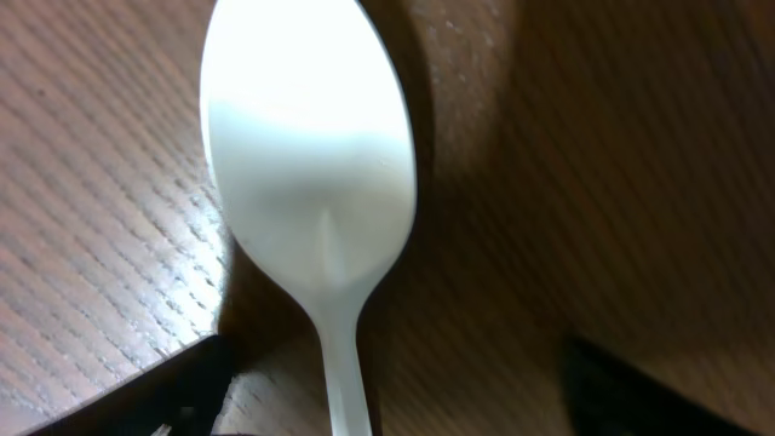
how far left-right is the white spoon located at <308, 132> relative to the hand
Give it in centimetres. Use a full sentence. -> The left-right offset of the white spoon located at <308, 132> with respect to the end effector is 1.4 cm to the left.
